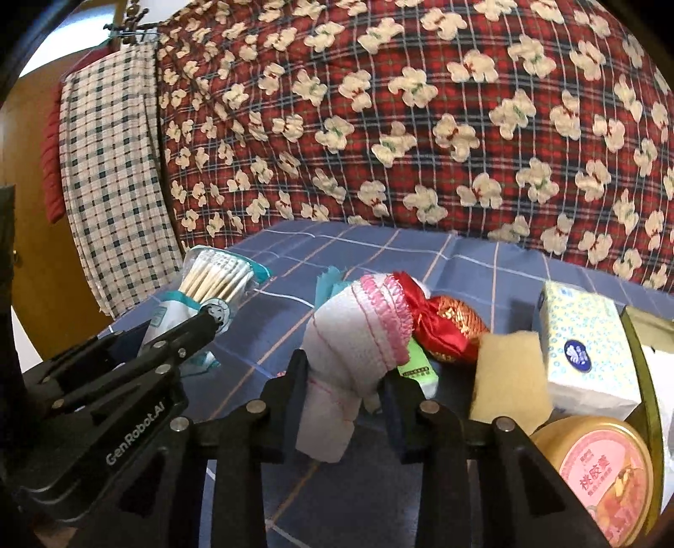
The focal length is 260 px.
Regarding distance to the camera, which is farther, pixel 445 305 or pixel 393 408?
pixel 445 305

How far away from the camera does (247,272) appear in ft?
0.536

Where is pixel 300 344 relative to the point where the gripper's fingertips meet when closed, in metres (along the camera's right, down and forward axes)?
(-0.037, 0.012, 0.098)

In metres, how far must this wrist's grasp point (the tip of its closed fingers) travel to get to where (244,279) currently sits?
0.085

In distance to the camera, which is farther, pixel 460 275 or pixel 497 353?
pixel 460 275

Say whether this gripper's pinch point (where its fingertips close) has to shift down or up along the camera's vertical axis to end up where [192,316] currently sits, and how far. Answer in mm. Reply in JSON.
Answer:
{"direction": "up", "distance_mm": 21}

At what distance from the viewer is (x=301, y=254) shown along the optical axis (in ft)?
1.308

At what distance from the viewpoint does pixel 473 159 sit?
319 millimetres

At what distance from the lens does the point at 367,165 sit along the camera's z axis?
40.7cm

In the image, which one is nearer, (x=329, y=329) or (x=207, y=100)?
(x=329, y=329)

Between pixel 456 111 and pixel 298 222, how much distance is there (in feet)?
1.272

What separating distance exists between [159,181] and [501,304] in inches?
37.29

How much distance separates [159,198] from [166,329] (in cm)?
80.0

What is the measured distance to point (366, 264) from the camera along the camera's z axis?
35.1 cm

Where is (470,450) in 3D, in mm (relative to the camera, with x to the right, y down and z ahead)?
(40, 49, 61)

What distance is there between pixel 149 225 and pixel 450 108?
0.887 metres

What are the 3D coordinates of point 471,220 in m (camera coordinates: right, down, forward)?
(0.219, -0.116, 0.382)

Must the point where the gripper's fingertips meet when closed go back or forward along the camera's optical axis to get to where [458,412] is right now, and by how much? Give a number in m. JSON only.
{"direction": "forward", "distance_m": 0.023}

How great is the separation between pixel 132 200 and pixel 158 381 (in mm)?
875

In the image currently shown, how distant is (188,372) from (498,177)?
43.9cm

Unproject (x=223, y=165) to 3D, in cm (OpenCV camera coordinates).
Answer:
(-32.0, -34.1, 59.9)

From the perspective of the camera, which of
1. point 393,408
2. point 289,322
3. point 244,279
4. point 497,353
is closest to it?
point 393,408

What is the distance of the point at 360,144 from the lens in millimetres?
390

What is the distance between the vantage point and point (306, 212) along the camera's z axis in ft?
1.847

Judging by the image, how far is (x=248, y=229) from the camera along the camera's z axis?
66.8cm

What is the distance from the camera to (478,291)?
10.76 inches

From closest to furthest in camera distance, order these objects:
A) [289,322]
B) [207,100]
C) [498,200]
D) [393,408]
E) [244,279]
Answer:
1. [393,408]
2. [244,279]
3. [289,322]
4. [498,200]
5. [207,100]
